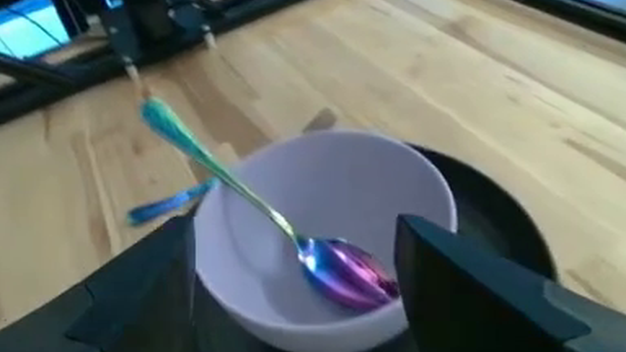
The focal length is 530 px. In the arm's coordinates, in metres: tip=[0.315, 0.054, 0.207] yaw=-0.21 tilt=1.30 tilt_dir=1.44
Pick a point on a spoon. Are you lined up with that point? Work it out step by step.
Spoon: at (348, 276)
Going straight down, the gripper lands: below the picture
Gap right in the picture ≈ -0.001 m
Gap up in the picture ≈ 0.139 m
Picture right, in the arm's axes = (cos(yaw), sin(yaw)) = (cos(-0.21), sin(-0.21)) = (0.978, -0.208)
Picture up, in the arm's axes = (-sin(yaw), cos(yaw)) = (0.208, 0.978)
Move = gap right * picture right + gap up * picture up = -0.001 * (0.978, -0.208) + 0.139 * (0.208, 0.978) = (0.028, 0.136) m
New position = tip + move = (0.315, 0.054) + (0.028, 0.136) = (0.343, 0.190) m
Length of the move = sqrt(0.028^2 + 0.136^2) = 0.139 m
Lined up (within 0.02 m)? 0.139 >= 0.02, so no
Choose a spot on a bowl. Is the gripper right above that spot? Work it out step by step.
Bowl: at (341, 178)
Going straight down, the gripper lands: below the picture
Gap right in the picture ≈ 0.008 m
Gap up in the picture ≈ 0.203 m
Picture right, in the arm's axes = (cos(yaw), sin(yaw)) = (cos(-0.21), sin(-0.21)) = (0.978, -0.208)
Picture up, in the arm's axes = (-sin(yaw), cos(yaw)) = (0.208, 0.978)
Move = gap right * picture right + gap up * picture up = 0.008 * (0.978, -0.208) + 0.203 * (0.208, 0.978) = (0.050, 0.197) m
New position = tip + move = (0.315, 0.054) + (0.050, 0.197) = (0.365, 0.251) m
Length of the move = sqrt(0.050^2 + 0.197^2) = 0.203 m
Lined up (within 0.02 m)? 0.203 >= 0.02, so no
